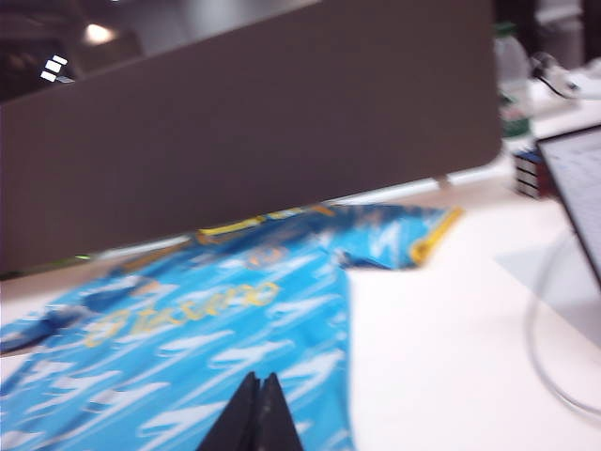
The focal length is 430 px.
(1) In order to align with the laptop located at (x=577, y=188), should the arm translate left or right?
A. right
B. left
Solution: A.
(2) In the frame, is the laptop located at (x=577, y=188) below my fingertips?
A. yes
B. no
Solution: B.
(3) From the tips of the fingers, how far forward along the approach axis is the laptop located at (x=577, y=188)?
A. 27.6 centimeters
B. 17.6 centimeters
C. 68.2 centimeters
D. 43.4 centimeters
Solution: A.
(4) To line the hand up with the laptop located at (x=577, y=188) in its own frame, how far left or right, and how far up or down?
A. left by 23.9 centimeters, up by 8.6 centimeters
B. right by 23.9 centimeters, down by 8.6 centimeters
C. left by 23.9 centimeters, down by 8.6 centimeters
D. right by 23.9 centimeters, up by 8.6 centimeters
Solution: B.
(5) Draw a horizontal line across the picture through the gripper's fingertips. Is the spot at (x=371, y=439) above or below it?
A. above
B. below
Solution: B.
